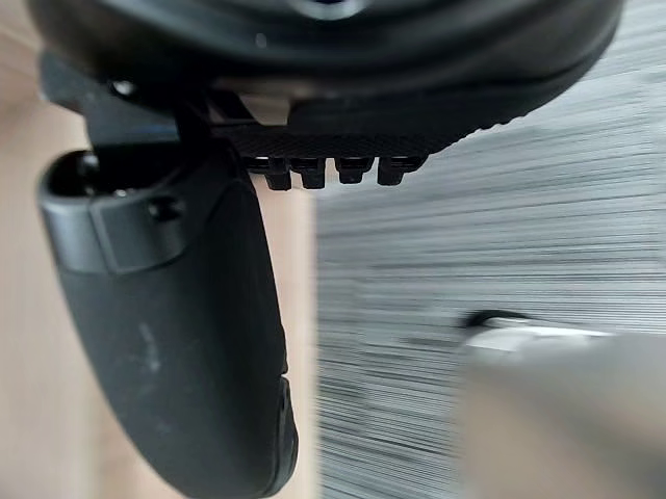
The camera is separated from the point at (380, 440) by 24.0 in.
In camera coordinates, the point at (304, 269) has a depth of 27.3 in.
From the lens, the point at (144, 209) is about 1.7 in away.
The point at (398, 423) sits 23.5 in from the camera.
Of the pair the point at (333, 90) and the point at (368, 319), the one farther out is the point at (368, 319).
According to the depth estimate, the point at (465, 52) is 1.7 in from the camera.
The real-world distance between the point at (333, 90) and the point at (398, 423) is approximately 26.0 in.
